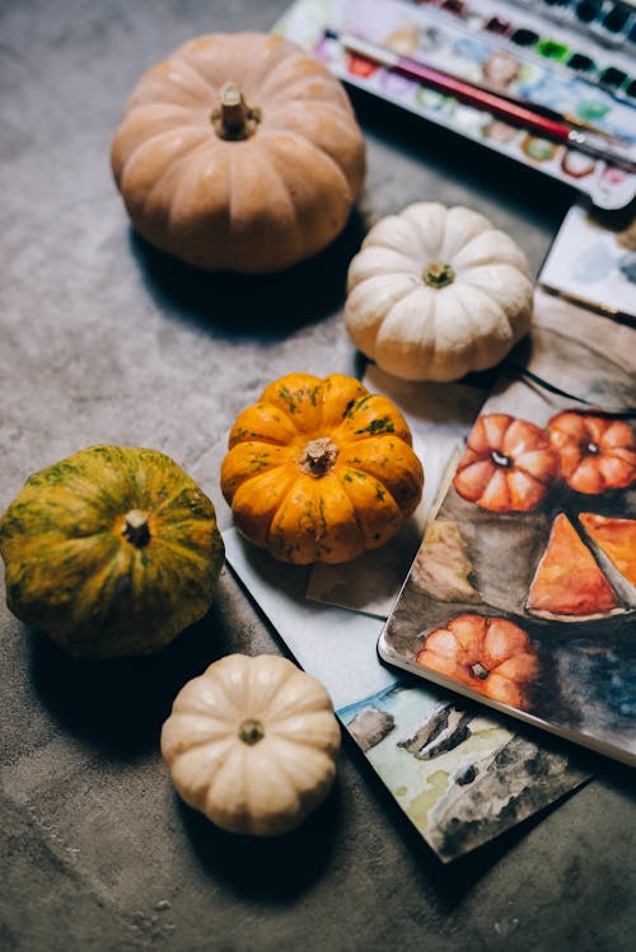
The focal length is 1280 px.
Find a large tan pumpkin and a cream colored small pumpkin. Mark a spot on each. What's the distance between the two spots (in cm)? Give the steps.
Large tan pumpkin: at (238, 153), depth ≈ 57.8 cm
Cream colored small pumpkin: at (438, 294), depth ≈ 56.3 cm
Difference across the image ≈ 11.1 cm
Depth difference = 57.8 − 56.3 = 1.5 cm
Total distance = √(difference across the image² + depth difference²) = √(11.1² + 1.5²) = 11.2 cm
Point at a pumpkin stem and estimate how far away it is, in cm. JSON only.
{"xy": [234, 115], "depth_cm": 57.4}
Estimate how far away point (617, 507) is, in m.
0.562
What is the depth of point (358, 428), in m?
0.534
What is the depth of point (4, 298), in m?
0.616
